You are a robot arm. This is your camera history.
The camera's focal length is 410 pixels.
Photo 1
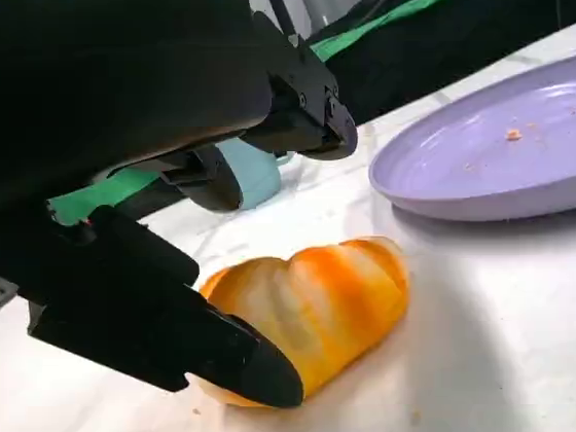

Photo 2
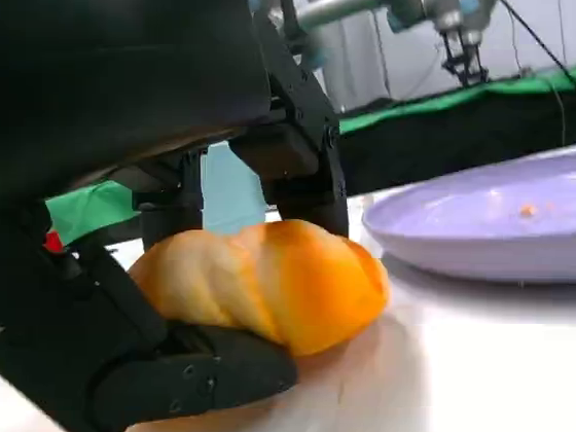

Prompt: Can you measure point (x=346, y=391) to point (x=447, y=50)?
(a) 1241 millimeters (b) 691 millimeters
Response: (a) 1241 millimeters

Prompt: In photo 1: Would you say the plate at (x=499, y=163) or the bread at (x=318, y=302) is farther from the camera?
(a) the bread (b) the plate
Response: (b) the plate

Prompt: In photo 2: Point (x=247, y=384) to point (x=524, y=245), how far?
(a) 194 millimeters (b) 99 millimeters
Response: (b) 99 millimeters

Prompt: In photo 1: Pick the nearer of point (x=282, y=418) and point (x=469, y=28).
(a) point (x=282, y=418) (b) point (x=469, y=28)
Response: (a) point (x=282, y=418)

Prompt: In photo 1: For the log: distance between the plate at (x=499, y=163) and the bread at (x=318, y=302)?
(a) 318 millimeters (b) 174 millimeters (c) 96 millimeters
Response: (b) 174 millimeters

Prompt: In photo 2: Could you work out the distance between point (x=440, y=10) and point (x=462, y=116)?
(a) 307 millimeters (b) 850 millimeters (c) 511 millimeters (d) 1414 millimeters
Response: (c) 511 millimeters

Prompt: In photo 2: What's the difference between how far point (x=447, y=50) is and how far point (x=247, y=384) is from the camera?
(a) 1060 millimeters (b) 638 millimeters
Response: (a) 1060 millimeters

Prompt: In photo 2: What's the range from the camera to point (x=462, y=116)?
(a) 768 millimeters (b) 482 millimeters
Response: (a) 768 millimeters

